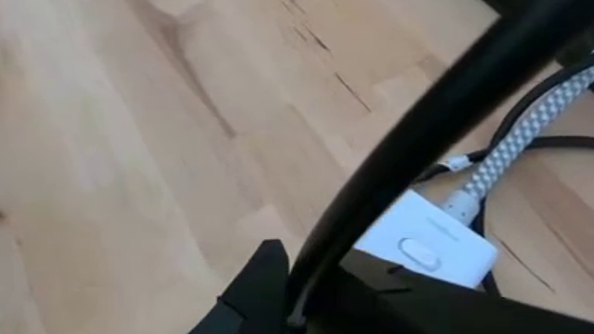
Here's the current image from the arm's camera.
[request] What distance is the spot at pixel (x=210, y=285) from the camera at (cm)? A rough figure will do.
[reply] 23
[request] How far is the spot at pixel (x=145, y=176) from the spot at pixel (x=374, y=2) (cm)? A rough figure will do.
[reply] 19
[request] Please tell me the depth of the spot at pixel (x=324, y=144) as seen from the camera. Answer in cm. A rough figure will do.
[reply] 27
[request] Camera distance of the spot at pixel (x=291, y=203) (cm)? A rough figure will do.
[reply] 25
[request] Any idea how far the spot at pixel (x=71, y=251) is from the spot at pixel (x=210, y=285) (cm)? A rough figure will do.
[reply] 8
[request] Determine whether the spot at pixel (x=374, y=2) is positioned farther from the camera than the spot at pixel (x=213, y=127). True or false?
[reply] true
